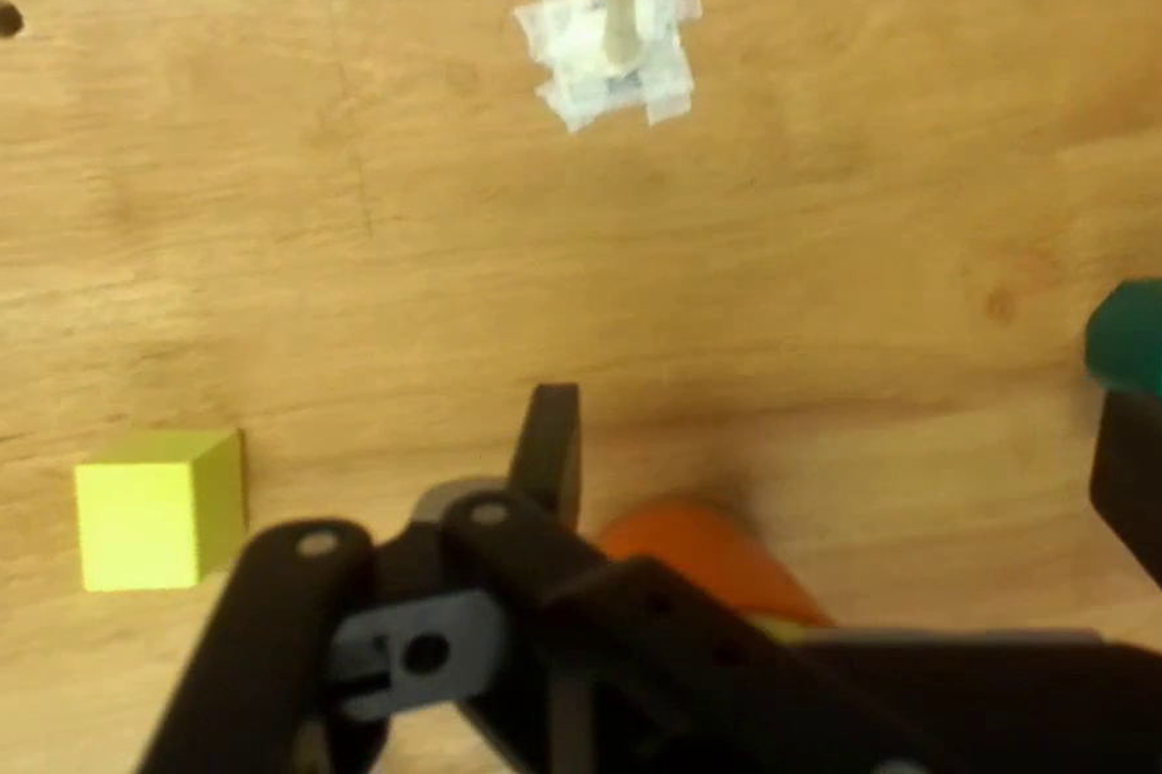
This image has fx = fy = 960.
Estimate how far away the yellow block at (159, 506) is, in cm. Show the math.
Real size: about 4.2 cm
Endpoints: (156, 431), (164, 588)
Apparent size = sqrt((164 - 156)^2 + (588 - 431)^2) = 157 px
Depth = focal length * real size / apparent size = 960 * 4.2 / 157 = 25.7 cm
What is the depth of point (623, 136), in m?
0.271
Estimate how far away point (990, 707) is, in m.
0.087
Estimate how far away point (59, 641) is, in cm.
28.0
